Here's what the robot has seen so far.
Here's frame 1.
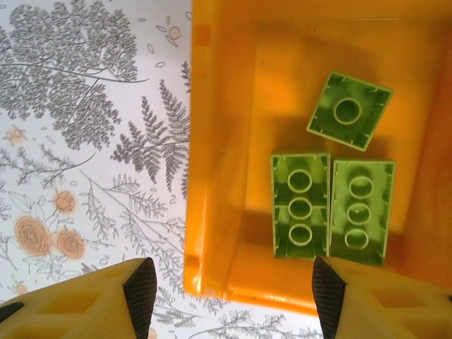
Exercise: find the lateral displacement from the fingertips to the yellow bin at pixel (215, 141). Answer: 0.7 cm left
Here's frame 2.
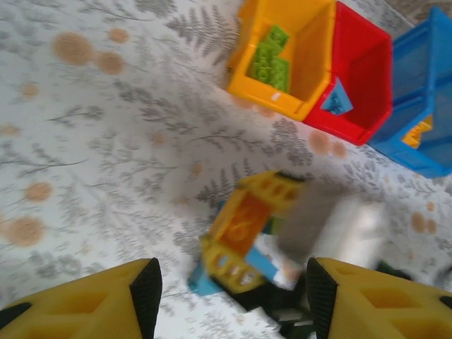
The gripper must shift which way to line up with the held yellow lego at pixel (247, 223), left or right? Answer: right
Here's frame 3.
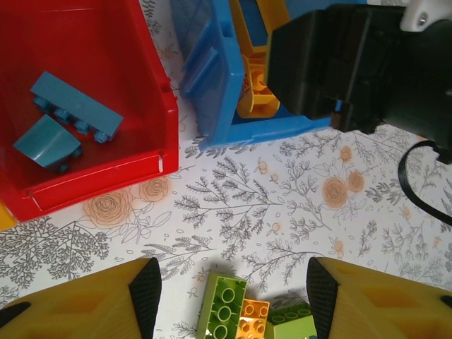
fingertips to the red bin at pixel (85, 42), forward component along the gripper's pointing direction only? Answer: 20.1 cm
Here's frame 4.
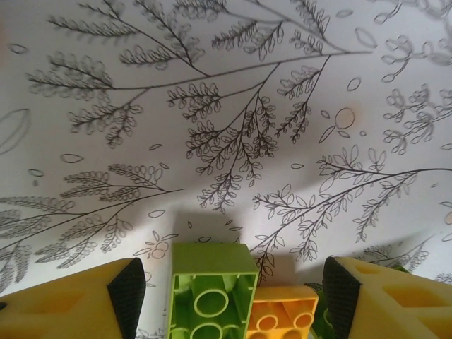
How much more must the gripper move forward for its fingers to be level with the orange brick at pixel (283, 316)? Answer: 0.9 cm
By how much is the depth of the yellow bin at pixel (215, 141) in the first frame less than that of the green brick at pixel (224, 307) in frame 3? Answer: 14.2 cm
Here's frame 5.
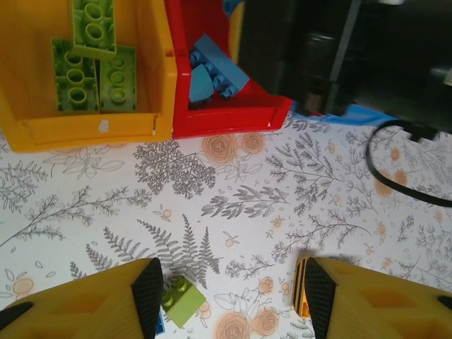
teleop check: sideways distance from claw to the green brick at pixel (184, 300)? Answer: 4.0 cm left
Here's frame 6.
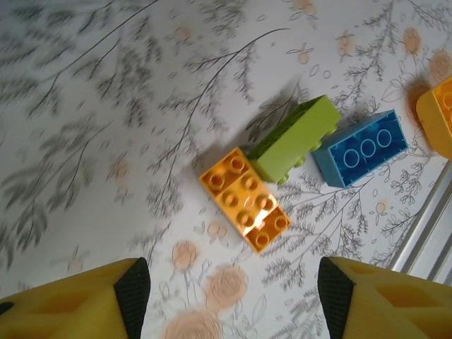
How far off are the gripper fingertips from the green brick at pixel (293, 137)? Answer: 9.8 cm
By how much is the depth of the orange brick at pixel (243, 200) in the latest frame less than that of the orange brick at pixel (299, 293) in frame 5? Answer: 13.3 cm
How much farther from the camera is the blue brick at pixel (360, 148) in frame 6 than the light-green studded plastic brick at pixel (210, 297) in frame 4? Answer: 8.5 cm
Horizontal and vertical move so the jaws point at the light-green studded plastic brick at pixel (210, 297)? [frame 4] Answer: 0.9 cm left, then 1.9 cm down
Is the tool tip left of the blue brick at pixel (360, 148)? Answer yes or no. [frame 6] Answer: yes
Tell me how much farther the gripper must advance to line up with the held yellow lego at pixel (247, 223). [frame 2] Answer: 10.7 cm
